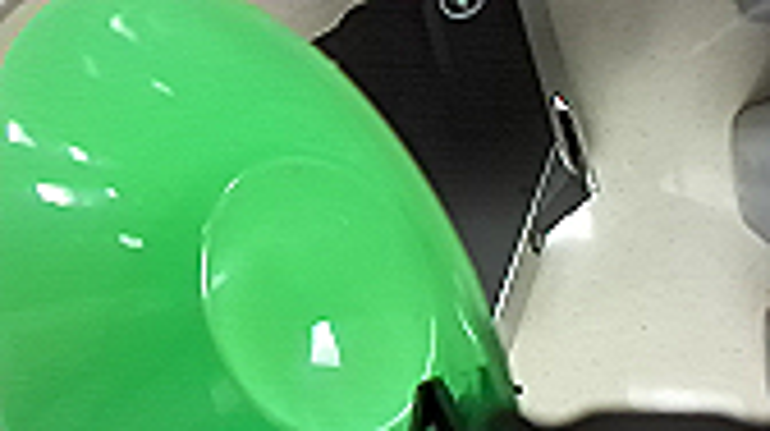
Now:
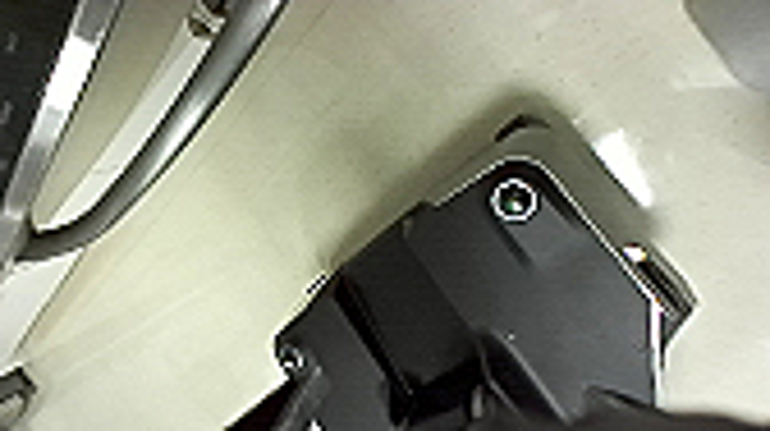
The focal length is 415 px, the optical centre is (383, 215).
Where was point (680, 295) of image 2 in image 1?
[584, 171]
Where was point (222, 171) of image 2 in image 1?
out of view
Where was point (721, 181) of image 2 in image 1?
[670, 111]
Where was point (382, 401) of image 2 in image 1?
hidden
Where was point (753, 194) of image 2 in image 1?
[692, 135]
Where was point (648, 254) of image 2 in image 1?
[573, 111]
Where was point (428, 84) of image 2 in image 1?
out of view
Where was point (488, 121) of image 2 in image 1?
out of view
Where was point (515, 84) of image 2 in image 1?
out of view
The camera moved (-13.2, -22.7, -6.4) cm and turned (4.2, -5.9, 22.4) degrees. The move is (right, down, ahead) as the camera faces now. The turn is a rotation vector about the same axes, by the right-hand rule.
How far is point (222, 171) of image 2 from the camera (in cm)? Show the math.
Same point in image 1: out of view, so can't triangulate
Estimated depth: about 115.7 cm
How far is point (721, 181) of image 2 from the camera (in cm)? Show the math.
Same point in image 1: (670, 111)
Lens distortion: small
Corrected for the turn = (670, 111) rotated by (-4.2, 5.9, -22.4) degrees = (668, 22)
Disparity in y = 22 - 181 = -159 px
Pixels from centre = 22 - 215 = -193 px
Depth = (focal length * move down - pixels from centre * move ahead) / disparity = (415 * (-22.7) - (-193) * (-6.4)) / (-159) = (-9420.5 - 1235.2) / (-159) = -10655.7 / (-159) = 67.0 cm
